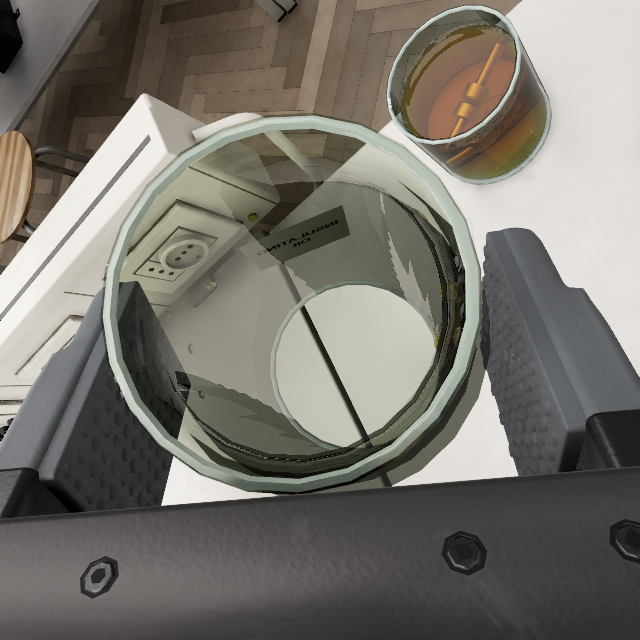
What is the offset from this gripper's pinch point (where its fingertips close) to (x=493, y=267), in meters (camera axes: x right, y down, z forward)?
(0.036, -0.010, -0.021)

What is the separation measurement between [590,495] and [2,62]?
2772 millimetres

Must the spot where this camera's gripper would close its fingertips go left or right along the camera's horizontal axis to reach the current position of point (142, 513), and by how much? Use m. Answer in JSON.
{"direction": "left", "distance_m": 0.023}

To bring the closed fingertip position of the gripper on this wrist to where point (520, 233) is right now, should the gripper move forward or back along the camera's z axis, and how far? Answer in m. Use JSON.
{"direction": "back", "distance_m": 0.022}

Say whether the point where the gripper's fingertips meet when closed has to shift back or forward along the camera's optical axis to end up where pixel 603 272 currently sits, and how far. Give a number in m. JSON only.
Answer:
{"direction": "forward", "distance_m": 0.230}

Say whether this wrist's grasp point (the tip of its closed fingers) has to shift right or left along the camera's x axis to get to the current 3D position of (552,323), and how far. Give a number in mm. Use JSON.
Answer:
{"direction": "right", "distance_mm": 40}

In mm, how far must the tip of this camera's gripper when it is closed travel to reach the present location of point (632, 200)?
317

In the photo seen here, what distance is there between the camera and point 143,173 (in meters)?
0.415

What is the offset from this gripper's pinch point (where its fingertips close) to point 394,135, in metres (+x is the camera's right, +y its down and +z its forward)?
(0.065, -0.161, 0.332)

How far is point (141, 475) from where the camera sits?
113 millimetres

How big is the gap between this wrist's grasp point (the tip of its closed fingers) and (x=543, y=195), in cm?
31.7

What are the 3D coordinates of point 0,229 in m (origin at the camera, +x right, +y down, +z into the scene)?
(-0.889, -0.252, 1.472)

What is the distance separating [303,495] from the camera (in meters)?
0.067

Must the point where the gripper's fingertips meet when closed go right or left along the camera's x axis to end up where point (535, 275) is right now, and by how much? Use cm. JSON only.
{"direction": "right", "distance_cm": 4.1}

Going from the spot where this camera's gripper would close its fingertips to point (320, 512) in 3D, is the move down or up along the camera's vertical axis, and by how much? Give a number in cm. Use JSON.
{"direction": "down", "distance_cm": 2.4}

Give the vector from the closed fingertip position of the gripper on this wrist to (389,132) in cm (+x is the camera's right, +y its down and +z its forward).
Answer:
(6.1, -16.4, 33.5)

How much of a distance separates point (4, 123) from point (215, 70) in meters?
0.982

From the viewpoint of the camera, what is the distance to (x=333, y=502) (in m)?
0.066

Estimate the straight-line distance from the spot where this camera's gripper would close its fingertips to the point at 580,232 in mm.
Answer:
308

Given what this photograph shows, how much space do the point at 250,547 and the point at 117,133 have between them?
452 mm
